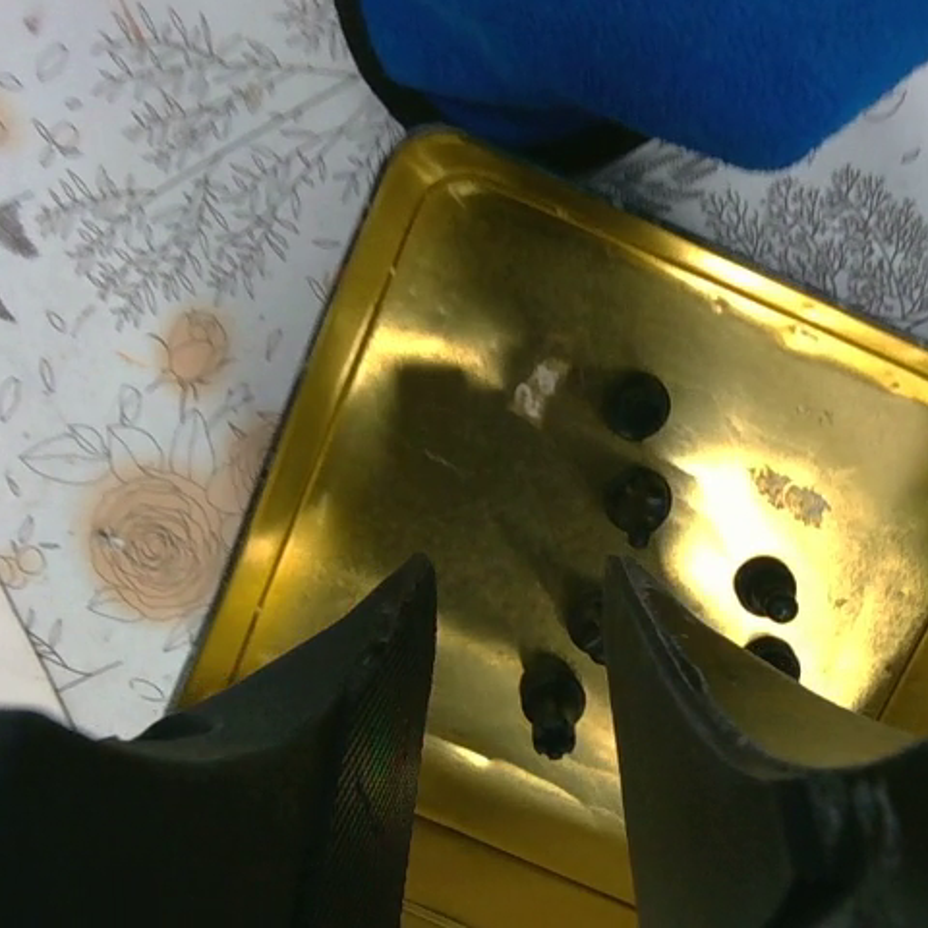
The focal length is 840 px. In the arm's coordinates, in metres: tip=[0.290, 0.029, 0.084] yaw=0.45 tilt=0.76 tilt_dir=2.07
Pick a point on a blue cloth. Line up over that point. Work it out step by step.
Blue cloth: pixel (737, 78)
Where the gripper would land: (538, 507)
Gap right in the picture ≈ 0.037 m
Gap up in the picture ≈ 0.083 m
Picture right, in the arm's axes = (cos(yaw), sin(yaw)) = (cos(0.45), sin(0.45)) = (0.900, 0.435)
Picture up, in the arm's axes = (-sin(yaw), cos(yaw)) = (-0.435, 0.900)
Move = gap right × picture right + gap up × picture up = 0.037 × (0.900, 0.435) + 0.083 × (-0.435, 0.900) = (-0.003, 0.091) m
Target = tip + move = (0.290, 0.029) + (-0.003, 0.091) = (0.287, 0.120) m
Distance to move = √((-0.003)² + 0.091²) = 0.091 m
Lined up before the move (within 0.02 m)? 0.091 ≥ 0.02, so no
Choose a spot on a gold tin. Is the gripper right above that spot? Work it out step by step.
Gold tin: pixel (869, 463)
Where the gripper would land: (538, 507)
Gap right in the picture ≈ 0.088 m
Gap up in the picture ≈ 0.011 m
Picture right, in the arm's axes = (cos(yaw), sin(yaw)) = (cos(0.45), sin(0.45)) = (0.900, 0.435)
Picture up, in the arm's axes = (-sin(yaw), cos(yaw)) = (-0.435, 0.900)
Move = gap right × picture right + gap up × picture up = 0.088 × (0.900, 0.435) + 0.011 × (-0.435, 0.900) = (0.074, 0.048) m
Target = tip + move = (0.290, 0.029) + (0.074, 0.048) = (0.364, 0.077) m
Distance to move = √(0.074² + 0.048²) = 0.088 m
Lined up (within 0.02 m)? 0.088 ≥ 0.02, so no
